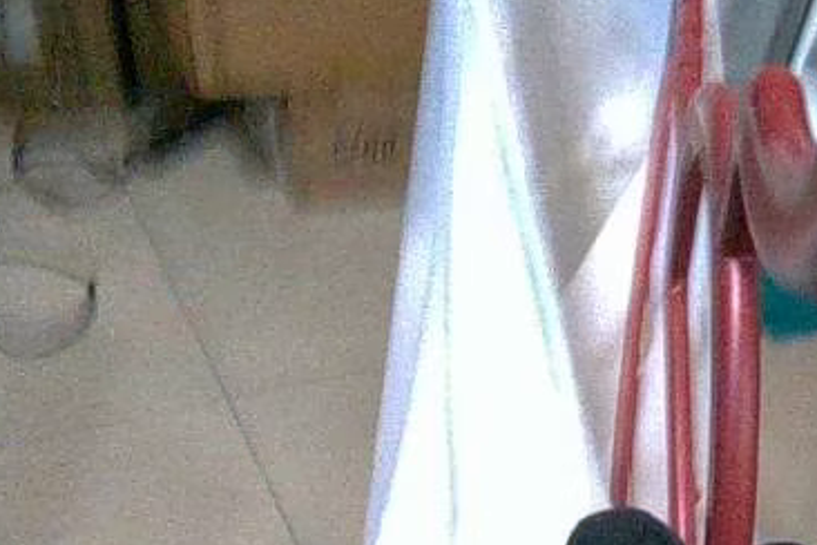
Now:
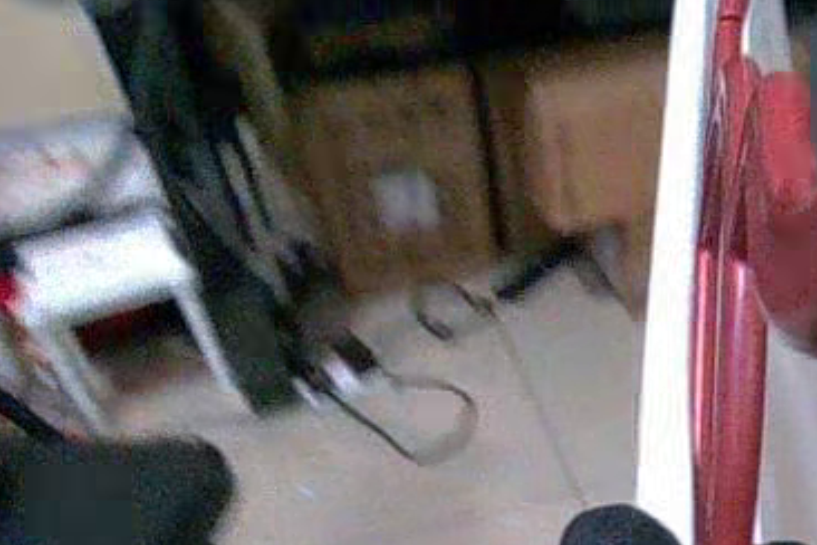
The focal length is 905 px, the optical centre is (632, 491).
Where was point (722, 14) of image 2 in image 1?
moved
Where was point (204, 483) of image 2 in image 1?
out of view
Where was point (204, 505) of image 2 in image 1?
out of view
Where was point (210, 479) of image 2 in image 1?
out of view
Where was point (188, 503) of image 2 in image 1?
out of view
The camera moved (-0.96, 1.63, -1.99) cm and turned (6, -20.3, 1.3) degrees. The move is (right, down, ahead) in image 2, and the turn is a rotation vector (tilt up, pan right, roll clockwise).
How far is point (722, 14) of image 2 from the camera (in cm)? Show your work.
Same point in image 1: it moved, so can't triangulate
Depth by eye ≈ 12.8 cm
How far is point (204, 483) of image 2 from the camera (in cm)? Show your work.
Same point in image 1: out of view, so can't triangulate
Depth by eye ≈ 86.4 cm
